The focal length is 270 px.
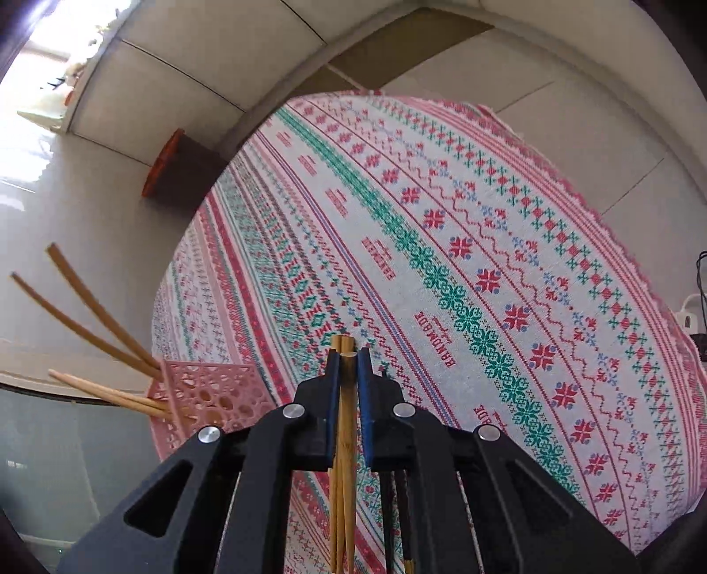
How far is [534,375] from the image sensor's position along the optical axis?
0.416ft

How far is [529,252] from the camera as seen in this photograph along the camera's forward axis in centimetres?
14.1

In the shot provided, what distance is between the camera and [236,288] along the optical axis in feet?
0.962

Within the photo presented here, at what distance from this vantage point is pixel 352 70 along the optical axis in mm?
690

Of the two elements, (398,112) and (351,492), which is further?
(398,112)

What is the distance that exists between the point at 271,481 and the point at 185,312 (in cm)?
38.5

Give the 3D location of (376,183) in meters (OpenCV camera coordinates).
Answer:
(0.023, -0.090, 0.215)

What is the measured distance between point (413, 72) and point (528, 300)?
0.738 m

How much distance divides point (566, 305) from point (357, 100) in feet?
0.923

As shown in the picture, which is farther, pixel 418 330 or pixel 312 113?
pixel 312 113

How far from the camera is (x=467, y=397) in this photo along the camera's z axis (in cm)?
14.6

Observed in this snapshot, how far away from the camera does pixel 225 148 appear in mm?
921

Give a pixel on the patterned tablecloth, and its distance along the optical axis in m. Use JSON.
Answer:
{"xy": [486, 265], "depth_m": 0.156}

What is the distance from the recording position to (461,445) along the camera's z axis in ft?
0.222

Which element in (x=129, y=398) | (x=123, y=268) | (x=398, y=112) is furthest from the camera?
(x=123, y=268)

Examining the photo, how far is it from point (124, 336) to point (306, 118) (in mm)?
302

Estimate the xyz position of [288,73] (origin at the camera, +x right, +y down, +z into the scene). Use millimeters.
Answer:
(-225, -808, 749)

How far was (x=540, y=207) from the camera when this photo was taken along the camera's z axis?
140 millimetres
